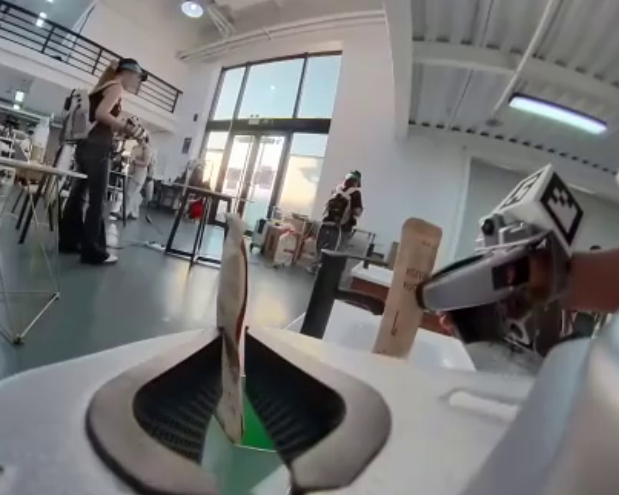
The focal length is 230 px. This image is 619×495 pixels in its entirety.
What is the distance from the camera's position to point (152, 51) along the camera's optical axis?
12.570ft

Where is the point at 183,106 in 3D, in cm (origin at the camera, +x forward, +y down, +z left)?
(512.5, -399.3, 338.6)

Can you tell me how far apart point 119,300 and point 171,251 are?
118.9 centimetres

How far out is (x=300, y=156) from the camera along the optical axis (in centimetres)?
457.1

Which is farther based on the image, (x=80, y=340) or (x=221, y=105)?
(x=221, y=105)

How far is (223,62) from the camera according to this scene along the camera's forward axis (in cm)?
472.0

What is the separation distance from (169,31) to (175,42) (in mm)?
363

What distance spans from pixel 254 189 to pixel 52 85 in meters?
5.100

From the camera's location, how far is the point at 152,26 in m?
3.434

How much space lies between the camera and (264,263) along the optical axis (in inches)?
125.62

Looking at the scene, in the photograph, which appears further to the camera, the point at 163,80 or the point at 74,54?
the point at 163,80

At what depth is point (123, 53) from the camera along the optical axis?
3.197m

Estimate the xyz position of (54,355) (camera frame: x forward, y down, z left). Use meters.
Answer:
(0.487, 0.446, 0.861)

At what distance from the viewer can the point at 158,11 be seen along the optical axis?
10.663 feet

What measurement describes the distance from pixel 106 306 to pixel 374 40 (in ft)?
18.340

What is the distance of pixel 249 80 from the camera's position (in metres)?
4.823

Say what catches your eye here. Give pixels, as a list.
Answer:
- cup (249, 458)

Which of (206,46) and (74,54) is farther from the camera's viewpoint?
(206,46)
